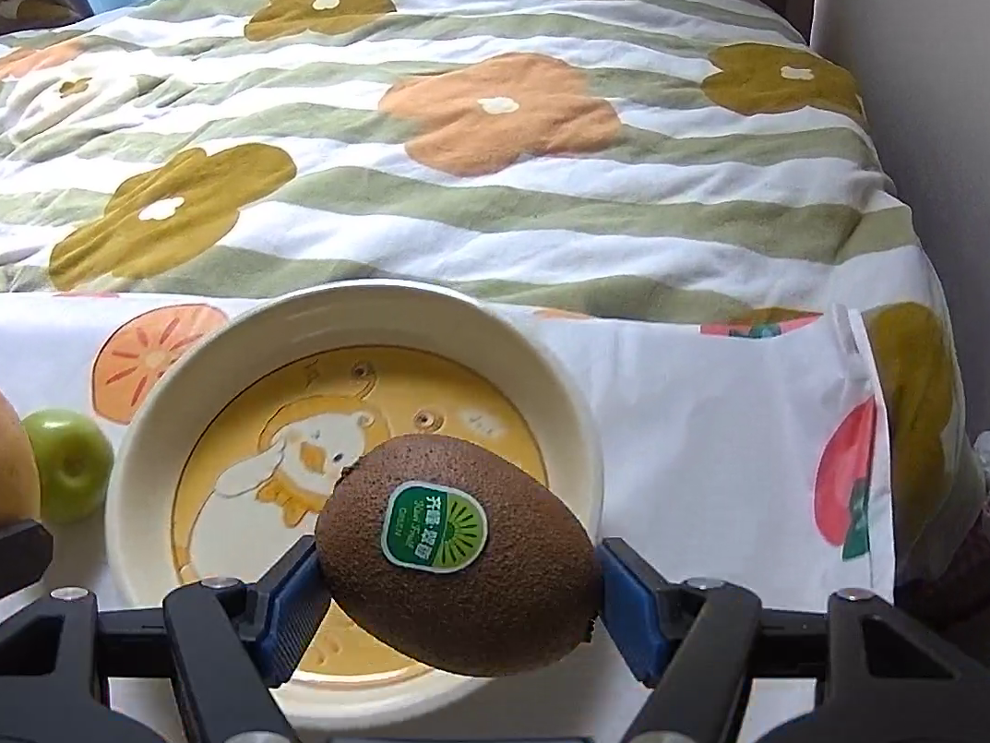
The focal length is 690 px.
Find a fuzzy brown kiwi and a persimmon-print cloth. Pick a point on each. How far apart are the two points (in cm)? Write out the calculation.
Fuzzy brown kiwi: pixel (459, 559), depth: about 11.9 cm
Persimmon-print cloth: pixel (707, 412), depth: about 30.5 cm
Gap in the image plane: about 11.7 cm
Depth gap = 30.5 - 11.9 = 18.6 cm
Straight-line distance = sqrt(gap in the image plane^2 + depth gap^2) = sqrt(11.7^2 + 18.6^2) = 22.0 cm
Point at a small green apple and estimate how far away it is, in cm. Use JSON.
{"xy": [70, 462], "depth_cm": 26.9}
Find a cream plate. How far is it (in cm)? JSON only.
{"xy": [568, 412], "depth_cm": 27.5}
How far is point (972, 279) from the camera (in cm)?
71.7
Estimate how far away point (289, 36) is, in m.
0.97
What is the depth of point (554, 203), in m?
0.68
